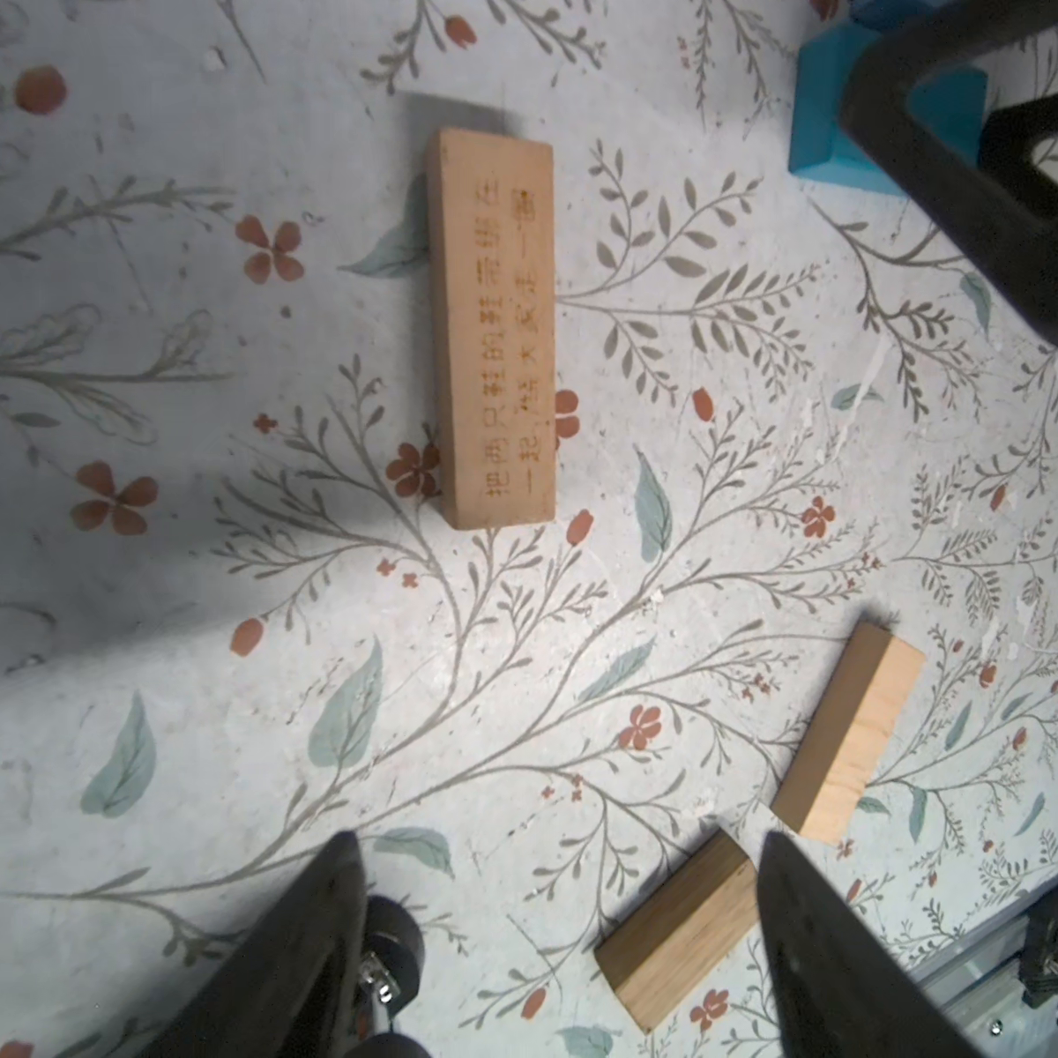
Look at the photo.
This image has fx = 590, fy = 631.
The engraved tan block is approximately 26 mm in width.
